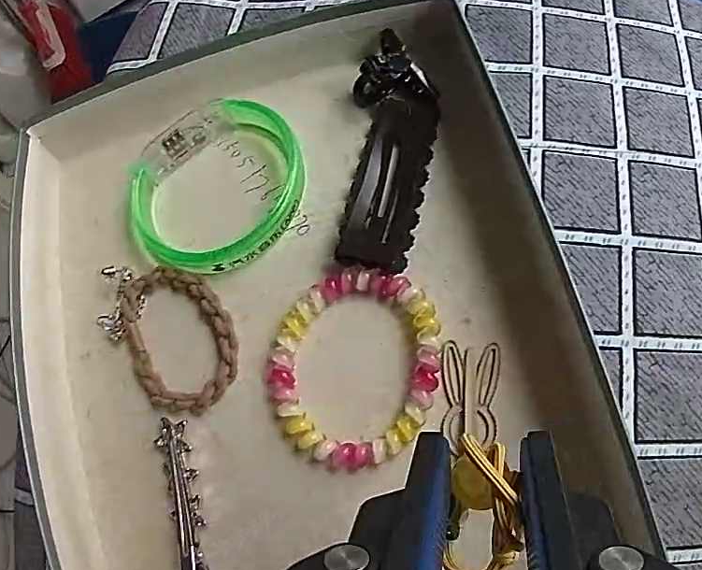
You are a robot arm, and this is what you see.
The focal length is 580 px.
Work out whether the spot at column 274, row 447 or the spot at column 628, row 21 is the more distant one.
spot at column 628, row 21
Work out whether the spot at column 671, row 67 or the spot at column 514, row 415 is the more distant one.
spot at column 671, row 67
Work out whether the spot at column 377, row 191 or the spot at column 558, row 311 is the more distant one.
spot at column 377, row 191
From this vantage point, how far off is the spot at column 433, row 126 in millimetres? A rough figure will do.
239
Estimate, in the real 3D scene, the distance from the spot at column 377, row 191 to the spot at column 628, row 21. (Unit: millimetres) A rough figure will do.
170
